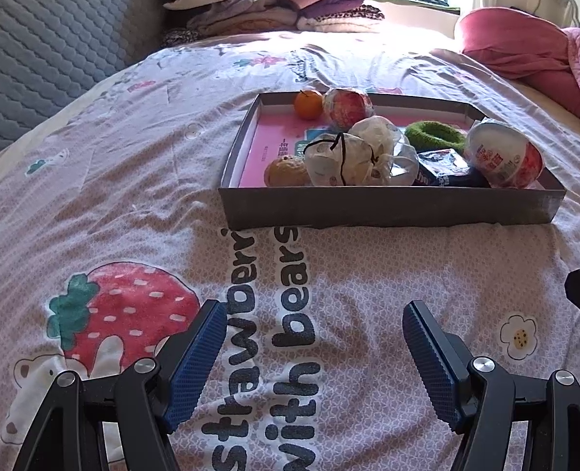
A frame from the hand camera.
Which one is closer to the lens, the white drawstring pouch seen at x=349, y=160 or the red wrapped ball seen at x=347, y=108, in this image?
The white drawstring pouch

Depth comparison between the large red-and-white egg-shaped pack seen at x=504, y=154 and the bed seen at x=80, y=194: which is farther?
The bed

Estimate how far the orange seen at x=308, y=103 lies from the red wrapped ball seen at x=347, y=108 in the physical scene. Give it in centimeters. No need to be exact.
7 centimeters

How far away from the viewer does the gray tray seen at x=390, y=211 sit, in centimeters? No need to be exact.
20 centimeters

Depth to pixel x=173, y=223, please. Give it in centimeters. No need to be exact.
23 centimeters

